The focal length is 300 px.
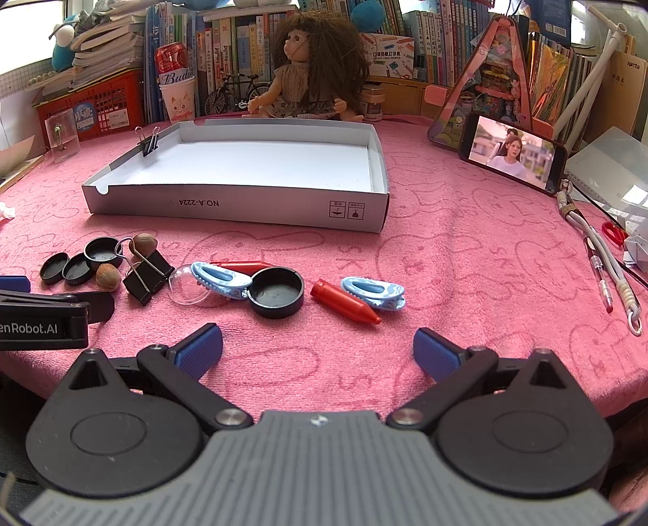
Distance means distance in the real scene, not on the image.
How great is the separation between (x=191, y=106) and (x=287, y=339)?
588 mm

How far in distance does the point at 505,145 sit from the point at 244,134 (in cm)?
39.0

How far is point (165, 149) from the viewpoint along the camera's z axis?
1.261 ft

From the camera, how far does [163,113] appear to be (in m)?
0.58

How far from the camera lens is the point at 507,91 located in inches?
13.78

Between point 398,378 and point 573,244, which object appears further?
point 573,244

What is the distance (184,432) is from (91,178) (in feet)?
1.04

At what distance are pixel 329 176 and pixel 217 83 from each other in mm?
465

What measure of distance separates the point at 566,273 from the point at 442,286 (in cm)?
14.1

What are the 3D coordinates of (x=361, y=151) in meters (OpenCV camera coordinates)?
(0.055, -0.143, 0.388)

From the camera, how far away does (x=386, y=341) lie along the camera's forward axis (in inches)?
6.31

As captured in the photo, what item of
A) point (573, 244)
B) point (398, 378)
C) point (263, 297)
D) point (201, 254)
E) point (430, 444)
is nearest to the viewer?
point (430, 444)

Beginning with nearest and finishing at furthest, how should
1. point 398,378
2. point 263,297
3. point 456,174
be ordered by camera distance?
point 398,378 < point 263,297 < point 456,174

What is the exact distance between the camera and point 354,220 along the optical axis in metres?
0.23

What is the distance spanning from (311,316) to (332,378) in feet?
0.14

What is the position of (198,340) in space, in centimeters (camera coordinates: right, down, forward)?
(-4.7, 3.2, 10.7)

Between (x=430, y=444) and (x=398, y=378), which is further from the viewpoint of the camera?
(x=398, y=378)

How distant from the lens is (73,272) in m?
0.18

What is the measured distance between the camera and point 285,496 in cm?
3.6

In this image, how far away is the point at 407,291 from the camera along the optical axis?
190mm

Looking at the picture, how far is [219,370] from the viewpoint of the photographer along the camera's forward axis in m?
0.14

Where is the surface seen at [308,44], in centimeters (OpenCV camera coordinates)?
(-2.1, -37.3, 43.3)
